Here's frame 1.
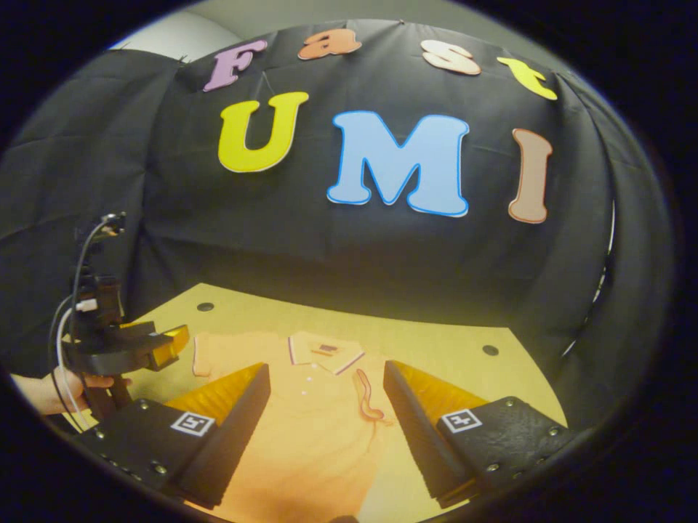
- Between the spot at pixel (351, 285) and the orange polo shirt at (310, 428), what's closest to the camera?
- the orange polo shirt at (310, 428)
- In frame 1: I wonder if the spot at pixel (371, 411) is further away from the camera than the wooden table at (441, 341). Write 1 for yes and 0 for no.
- 0
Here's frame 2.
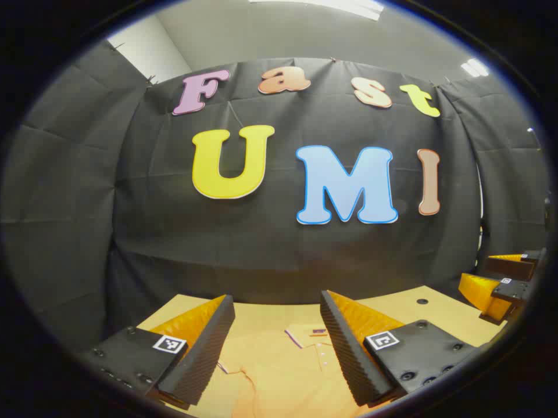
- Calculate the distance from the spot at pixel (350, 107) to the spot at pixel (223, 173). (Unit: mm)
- 698 mm
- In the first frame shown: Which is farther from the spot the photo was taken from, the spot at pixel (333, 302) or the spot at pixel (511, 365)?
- the spot at pixel (333, 302)
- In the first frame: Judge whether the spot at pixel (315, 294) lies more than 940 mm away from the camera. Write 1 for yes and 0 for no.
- 0
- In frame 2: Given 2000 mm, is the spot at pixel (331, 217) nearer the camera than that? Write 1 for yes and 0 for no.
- 1
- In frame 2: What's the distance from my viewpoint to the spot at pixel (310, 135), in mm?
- 717 mm
